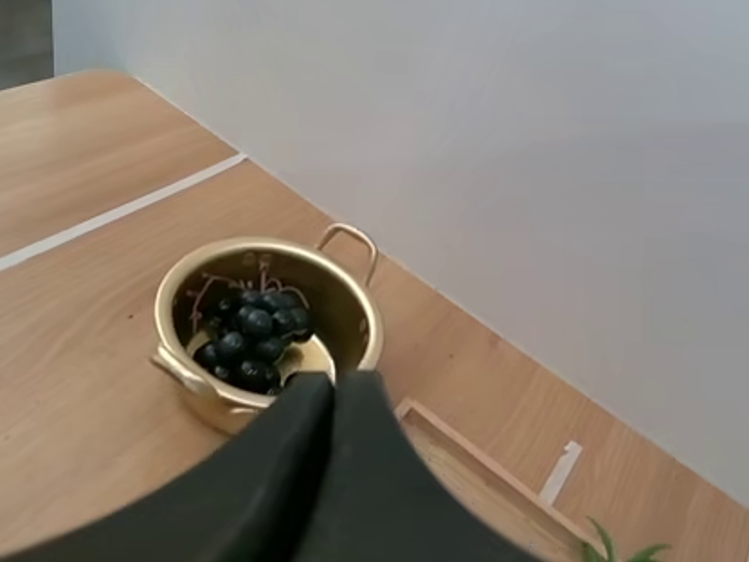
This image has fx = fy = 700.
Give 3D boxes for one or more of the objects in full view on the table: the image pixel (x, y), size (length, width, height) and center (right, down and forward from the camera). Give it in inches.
1. gold metal pot: [346, 319], [6.5, 6.2, 3.5], [-3.1, 1.6, 21.3] in

